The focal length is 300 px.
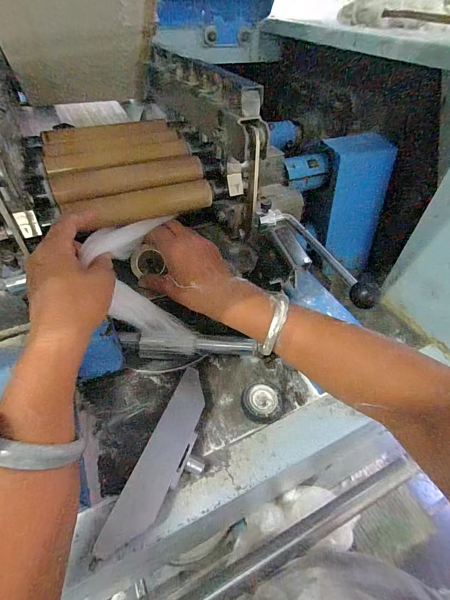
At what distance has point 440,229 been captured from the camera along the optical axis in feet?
1.30

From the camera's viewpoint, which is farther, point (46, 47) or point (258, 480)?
point (46, 47)

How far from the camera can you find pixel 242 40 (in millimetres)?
582

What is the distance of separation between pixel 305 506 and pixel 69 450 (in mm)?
401

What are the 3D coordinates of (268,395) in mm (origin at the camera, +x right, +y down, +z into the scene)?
(54, 119, 368)

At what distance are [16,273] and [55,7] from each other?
0.960 ft

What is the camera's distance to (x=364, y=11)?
0.47m

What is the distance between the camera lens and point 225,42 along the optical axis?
571 mm

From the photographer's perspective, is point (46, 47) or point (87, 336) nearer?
point (87, 336)

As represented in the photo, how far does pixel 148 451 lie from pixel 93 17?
0.48 metres

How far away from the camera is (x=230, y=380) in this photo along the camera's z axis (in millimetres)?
399

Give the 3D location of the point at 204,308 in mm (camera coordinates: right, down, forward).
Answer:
(-22, 9, 321)

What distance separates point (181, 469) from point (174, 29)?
707 millimetres

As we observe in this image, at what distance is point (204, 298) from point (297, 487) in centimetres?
43.7

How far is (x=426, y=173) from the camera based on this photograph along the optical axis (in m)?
0.45

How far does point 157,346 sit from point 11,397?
186 millimetres

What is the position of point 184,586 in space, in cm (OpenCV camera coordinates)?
(-4.4, 31.4, 32.4)

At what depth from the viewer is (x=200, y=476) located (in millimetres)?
317

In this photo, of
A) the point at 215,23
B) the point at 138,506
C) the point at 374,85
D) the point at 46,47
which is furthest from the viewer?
the point at 215,23

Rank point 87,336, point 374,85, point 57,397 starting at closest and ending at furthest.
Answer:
point 57,397 < point 87,336 < point 374,85

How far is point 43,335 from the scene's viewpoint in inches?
8.59

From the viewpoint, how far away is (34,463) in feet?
0.64
